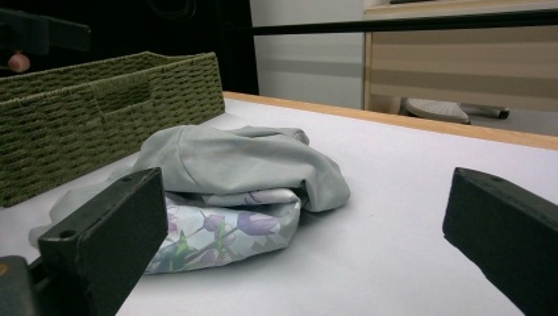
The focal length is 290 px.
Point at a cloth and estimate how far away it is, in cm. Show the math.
Pixel: (246, 174)
Edge pixels: (177, 126), (197, 267)
Size in pixels = √((197 − 177)² + (267 − 126)²) = 142 px
True size ≈ 12.6 cm
Distance = focal length × true size / size in pixels = 290 × 12.6 / 142 = 25.7 cm
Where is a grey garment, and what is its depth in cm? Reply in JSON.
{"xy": [213, 161], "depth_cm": 24.8}
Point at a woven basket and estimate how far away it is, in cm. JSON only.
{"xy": [84, 111], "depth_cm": 39.6}
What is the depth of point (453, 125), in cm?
46.1
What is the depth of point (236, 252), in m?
0.219
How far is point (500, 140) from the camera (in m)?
0.399
